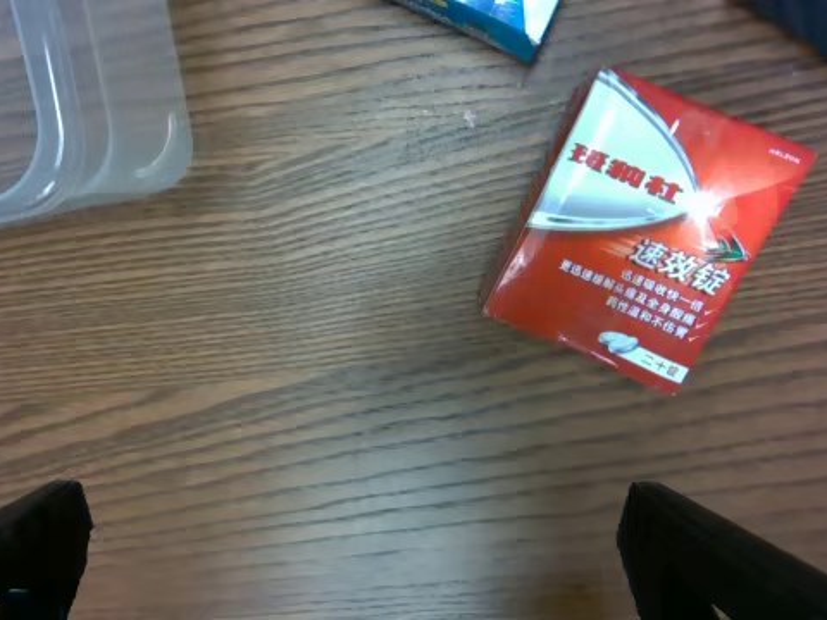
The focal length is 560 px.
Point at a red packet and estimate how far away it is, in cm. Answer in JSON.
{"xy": [667, 183], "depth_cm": 17.6}
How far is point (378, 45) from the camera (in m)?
0.21
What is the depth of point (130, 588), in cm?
28.0
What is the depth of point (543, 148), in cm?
20.8
